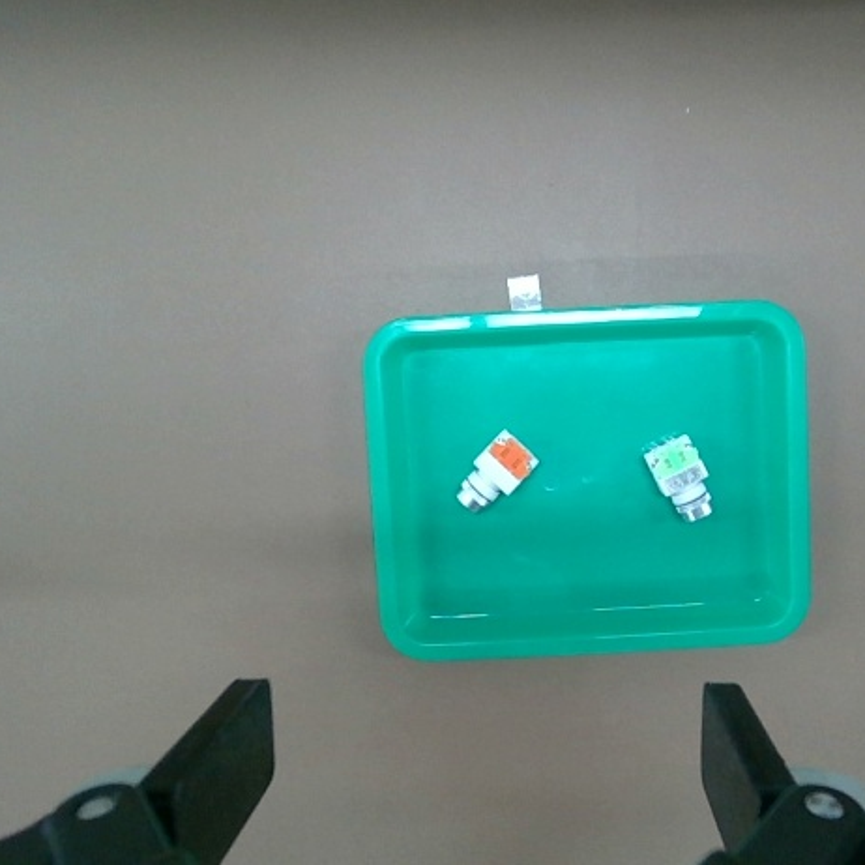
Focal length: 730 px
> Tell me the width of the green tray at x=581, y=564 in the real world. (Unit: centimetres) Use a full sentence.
The green tray at x=581, y=564 measures 32.9 centimetres across.
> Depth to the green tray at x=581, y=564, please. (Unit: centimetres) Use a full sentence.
In this image, the depth of the green tray at x=581, y=564 is roughly 58.4 centimetres.
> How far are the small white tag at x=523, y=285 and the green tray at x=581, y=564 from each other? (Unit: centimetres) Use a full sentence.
The real-world distance between the small white tag at x=523, y=285 and the green tray at x=581, y=564 is approximately 22.7 centimetres.
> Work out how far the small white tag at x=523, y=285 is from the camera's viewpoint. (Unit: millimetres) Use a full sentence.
From the viewpoint of this photo, the small white tag at x=523, y=285 is 571 millimetres away.
